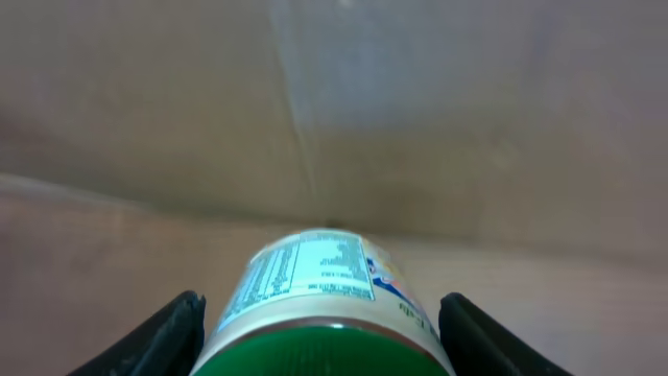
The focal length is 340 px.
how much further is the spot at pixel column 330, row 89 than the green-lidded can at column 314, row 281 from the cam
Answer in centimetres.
14.2
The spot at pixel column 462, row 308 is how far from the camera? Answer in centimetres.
7.7
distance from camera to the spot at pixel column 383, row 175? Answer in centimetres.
26.7
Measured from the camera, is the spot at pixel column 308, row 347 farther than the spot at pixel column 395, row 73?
No
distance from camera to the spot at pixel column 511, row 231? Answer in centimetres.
27.9
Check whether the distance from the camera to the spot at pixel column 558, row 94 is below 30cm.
Yes
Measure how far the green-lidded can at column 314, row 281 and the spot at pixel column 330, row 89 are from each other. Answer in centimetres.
16.4
